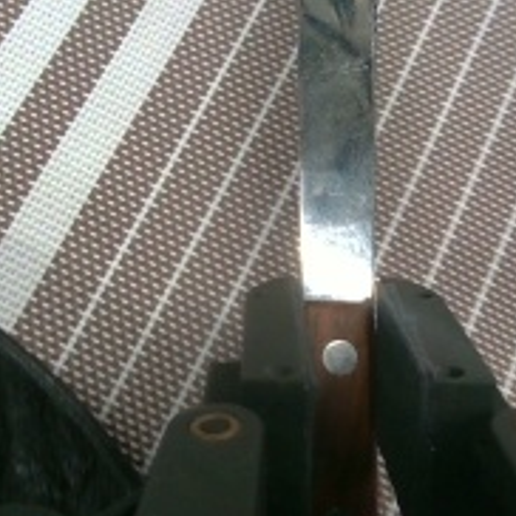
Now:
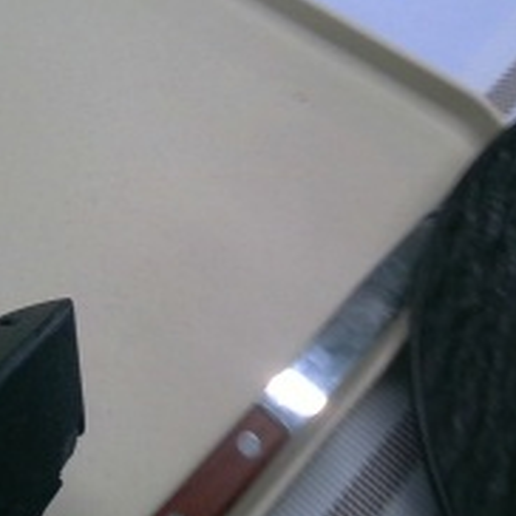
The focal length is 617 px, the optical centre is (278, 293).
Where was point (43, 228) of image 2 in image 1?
out of view
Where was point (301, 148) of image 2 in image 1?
out of view
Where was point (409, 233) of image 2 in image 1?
out of view
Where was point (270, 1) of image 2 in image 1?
out of view
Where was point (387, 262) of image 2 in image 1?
out of view
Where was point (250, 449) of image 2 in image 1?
out of view
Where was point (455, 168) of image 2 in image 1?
out of view
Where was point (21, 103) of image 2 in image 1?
out of view
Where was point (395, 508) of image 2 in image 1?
out of view
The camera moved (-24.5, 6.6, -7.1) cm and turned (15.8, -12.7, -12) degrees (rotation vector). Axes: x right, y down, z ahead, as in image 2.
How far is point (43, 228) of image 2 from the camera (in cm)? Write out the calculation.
Same point in image 1: out of view, so can't triangulate
Depth: about 19.9 cm
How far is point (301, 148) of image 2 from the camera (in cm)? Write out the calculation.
Same point in image 1: out of view, so can't triangulate
Depth: about 21.0 cm
